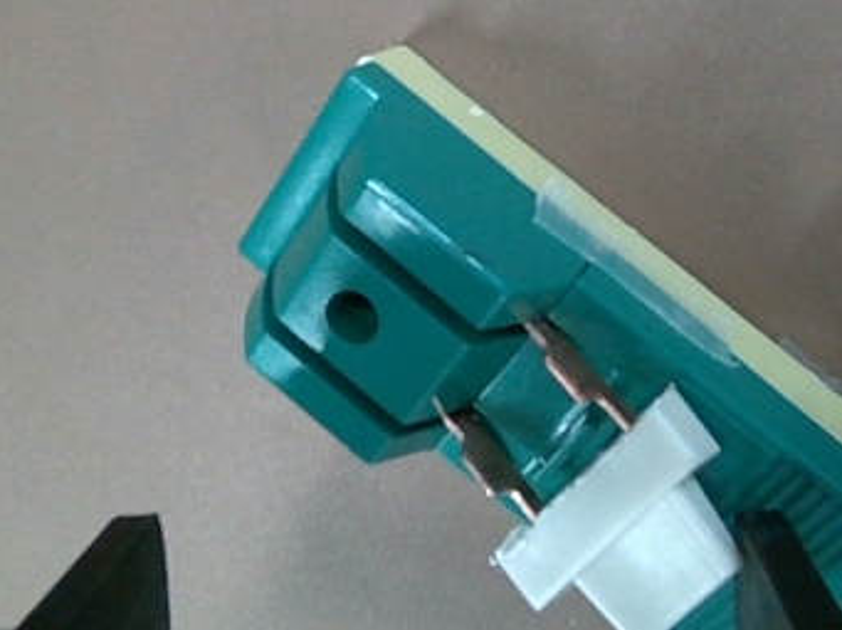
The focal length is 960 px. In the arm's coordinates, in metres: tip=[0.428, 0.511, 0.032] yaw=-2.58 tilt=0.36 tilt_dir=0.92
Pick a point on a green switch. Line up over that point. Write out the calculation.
Green switch: at (386, 235)
Going straight down, the gripper lands at: (510, 438)
Offset right in the picture ≈ -0.002 m
Offset up in the picture ≈ 0.057 m
Picture right, in the arm's axes = (cos(yaw), sin(yaw)) = (cos(-2.58), sin(-2.58)) = (-0.846, -0.533)
Picture up, in the arm's axes = (-sin(yaw), cos(yaw)) = (0.533, -0.846)
Move = offset right × picture right + offset up × picture up = -0.002 × (-0.846, -0.533) + 0.057 × (0.533, -0.846) = (0.032, -0.047) m
New position = tip + move = (0.428, 0.511) + (0.032, -0.047) = (0.460, 0.464) m
Length of the move = √(0.032² + (-0.047)²) = 0.057 m
Lined up before moving (within 0.02 m)? 0.057 ≥ 0.02, so no
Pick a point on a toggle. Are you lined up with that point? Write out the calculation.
Toggle: at (618, 532)
Going straight down, the gripper lands at: (510, 438)
Offset right in the picture ≈ 0.033 m
Offset up in the picture ≈ 0.015 m, after correcting for the viewing angle (in raw pixels, the point is below the landing spot)
Picture right, in the arm's axes = (cos(yaw), sin(yaw)) = (cos(-2.58), sin(-2.58)) = (-0.846, -0.533)
Picture up, in the arm's axes = (-sin(yaw), cos(yaw)) = (0.533, -0.846)
Move = offset right × picture right + offset up × picture up = 0.033 × (-0.846, -0.533) + 0.015 × (0.533, -0.846) = (-0.020, -0.030) m
New position = tip + move = (0.428, 0.511) + (-0.020, -0.030) = (0.408, 0.481) m
Length of the move = √((-0.020)² + (-0.030)²) = 0.036 m
Lined up (within 0.02 m)? 0.036 ≥ 0.02, so no
